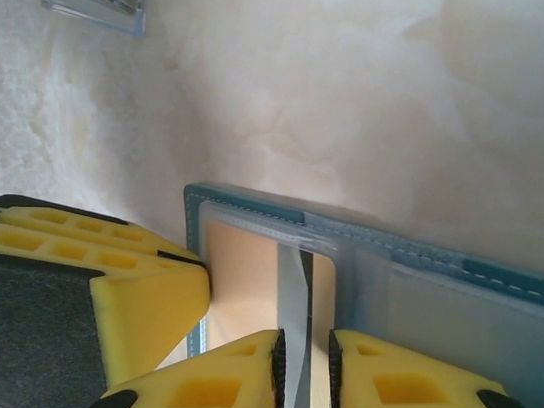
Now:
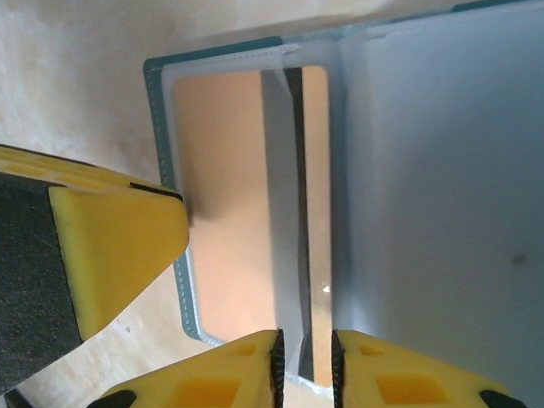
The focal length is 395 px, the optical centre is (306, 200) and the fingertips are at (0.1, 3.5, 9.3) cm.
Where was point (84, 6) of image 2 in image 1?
[130, 105]
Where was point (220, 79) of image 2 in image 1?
[243, 237]
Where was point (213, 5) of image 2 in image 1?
[245, 154]
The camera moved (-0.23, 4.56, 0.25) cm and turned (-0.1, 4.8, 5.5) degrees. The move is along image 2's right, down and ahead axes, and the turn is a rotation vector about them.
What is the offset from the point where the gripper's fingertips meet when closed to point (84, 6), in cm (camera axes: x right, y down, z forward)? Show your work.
Same point in image 1: (130, 105)
Lens distortion: small
Without the rotation = (130, 105) rotated by (0.1, -4.8, -5.5) degrees = (80, 120)
Shift in y = 120 - 6 = 114 px
Pixels from centre = 120 - 200 = -80 px
Depth = (focal length * move down - pixels from centre * move ahead) / shift = (395 * 4.56 - (-80) * 0.25) / 114 = (1801.2 - (-20)) / 114 = 1821.2 / 114 = 16.0 cm
Right of the camera ≈ -9.1 cm
Down from the camera ≈ -8.0 cm
Offset = (right, down, depth) - fingertips = (-9.1, -8.0, 16.0) - (0.1, 3.5, 9.3) = (-9.2, -11.5, 6.7) cm
Would the fingertips close on that exact spot? no
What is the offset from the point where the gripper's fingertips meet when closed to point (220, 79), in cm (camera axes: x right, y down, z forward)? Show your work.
Same point in image 1: (243, 237)
Lens distortion: small
Without the rotation = (243, 237) rotated by (0.1, -4.8, -5.5) degrees = (212, 244)
Shift in y = 244 - 79 = 165 px
Pixels from centre = 244 - 200 = 44 px
Depth = (focal length * move down - pixels from centre * move ahead) / shift = (395 * 4.56 - 44 * 0.25) / 165 = (1801.2 - 11) / 165 = 1790.2 / 165 = 10.8 cm
Right of the camera = (x - centre x) * depth / focal length = (220 - 306) * 10.8 / 395 = -2.4 cm
Down from the camera = (y - centre y) * depth / focal length = (79 - 200) * 10.8 / 395 = -3.3 cm
Offset = (right, down, depth) - fingertips = (-2.4, -3.3, 10.8) - (0.1, 3.5, 9.3) = (-2.5, -6.8, 1.5) cm
Would the fingertips close on that exact spot? no
